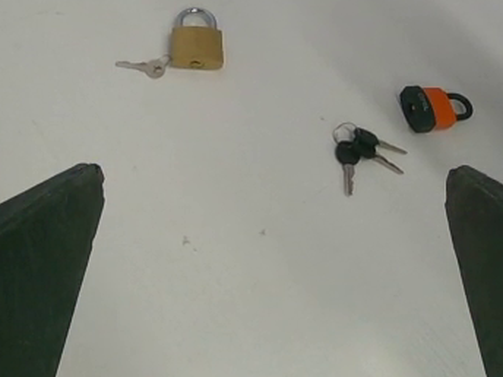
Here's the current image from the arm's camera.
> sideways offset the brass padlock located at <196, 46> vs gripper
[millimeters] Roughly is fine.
78 left
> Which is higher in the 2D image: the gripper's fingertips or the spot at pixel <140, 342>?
the gripper's fingertips
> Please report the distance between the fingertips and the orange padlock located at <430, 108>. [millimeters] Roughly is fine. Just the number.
413
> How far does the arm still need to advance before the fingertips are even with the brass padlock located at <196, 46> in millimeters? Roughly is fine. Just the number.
301
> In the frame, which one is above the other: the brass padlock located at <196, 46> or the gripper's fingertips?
the brass padlock located at <196, 46>
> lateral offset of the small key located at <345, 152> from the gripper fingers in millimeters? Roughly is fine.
58 right
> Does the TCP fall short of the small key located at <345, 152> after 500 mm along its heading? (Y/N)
N
